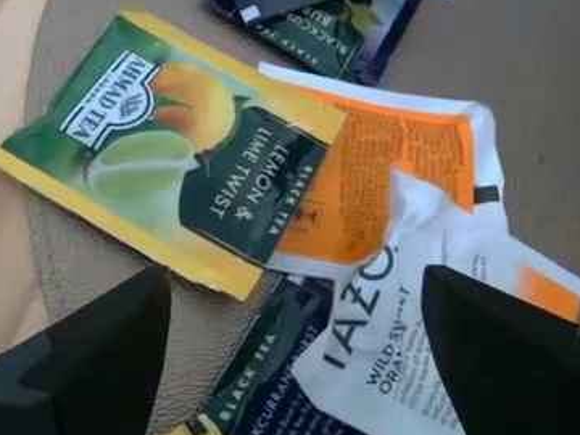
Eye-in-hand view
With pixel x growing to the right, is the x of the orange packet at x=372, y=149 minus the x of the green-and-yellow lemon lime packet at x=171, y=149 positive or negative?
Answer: positive
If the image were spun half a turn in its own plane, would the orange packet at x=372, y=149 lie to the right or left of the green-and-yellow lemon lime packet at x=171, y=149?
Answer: left
